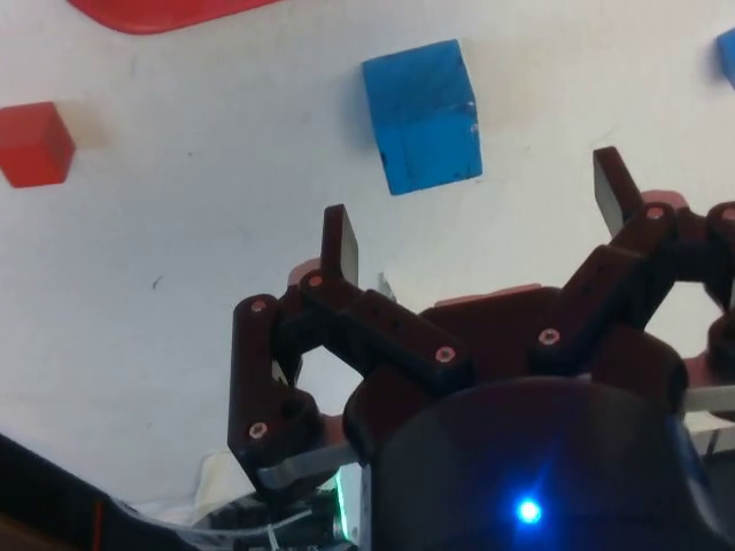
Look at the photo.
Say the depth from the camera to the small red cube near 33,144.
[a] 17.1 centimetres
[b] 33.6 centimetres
b
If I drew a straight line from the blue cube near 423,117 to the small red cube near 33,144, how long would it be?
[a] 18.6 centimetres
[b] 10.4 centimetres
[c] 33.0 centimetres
a
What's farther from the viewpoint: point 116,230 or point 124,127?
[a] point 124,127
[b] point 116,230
b
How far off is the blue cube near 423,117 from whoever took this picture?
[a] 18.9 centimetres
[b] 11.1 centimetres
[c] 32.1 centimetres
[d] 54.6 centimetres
c
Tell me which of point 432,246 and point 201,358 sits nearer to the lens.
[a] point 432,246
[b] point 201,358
a
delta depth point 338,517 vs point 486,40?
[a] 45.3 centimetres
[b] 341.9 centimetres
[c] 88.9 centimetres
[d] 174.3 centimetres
a
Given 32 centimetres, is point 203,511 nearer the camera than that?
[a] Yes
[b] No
b
